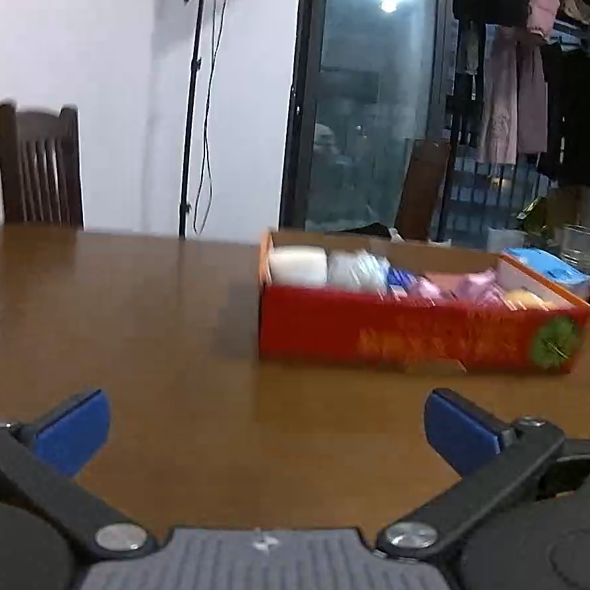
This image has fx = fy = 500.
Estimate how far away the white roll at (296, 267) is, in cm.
50.0
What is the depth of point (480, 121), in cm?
315.1
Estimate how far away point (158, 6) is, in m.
1.808
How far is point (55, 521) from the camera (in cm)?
6.2
